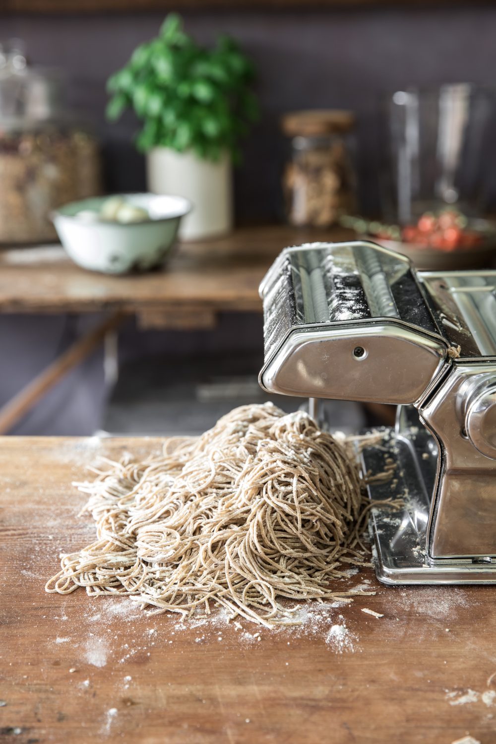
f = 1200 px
| the cork lid on jar located at <317, 122> depth estimate | 5.1 feet |
| est. distance the ceramic bowl located at <120, 236> to the glass storage jar located at <319, 167> | 1.0 feet |
| viewer distance to the ceramic bowl located at <120, 236> | 4.8 feet |
| depth of the glass storage jar located at <319, 167> | 5.2 feet |
| nearest to cam (pixel <298, 164>|pixel <80, 387>) | pixel <298, 164> |
| the white ceramic planter depth from viewpoint | 5.3 feet |
